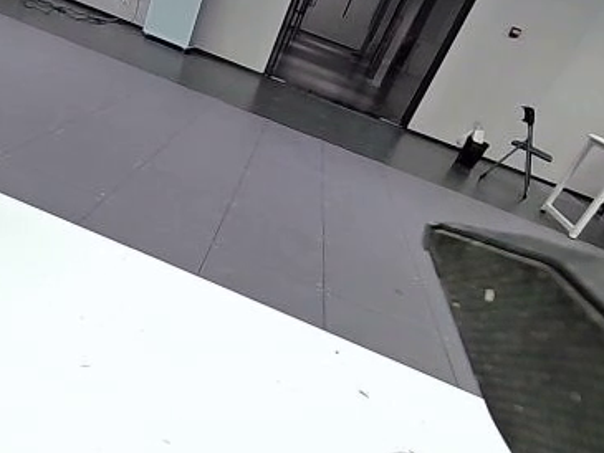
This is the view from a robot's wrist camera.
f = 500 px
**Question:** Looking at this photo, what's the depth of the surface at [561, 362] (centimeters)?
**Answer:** Looks like 7.2 cm.

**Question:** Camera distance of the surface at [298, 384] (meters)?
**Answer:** About 0.415 m.

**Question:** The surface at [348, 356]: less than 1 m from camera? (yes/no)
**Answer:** yes

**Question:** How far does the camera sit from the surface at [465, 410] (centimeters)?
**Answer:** That's 48.4 cm.

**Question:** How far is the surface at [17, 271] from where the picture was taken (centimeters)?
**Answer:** Estimated at 38.3 cm.

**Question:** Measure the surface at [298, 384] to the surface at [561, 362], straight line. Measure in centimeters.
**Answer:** Straight line: 36.3 cm.

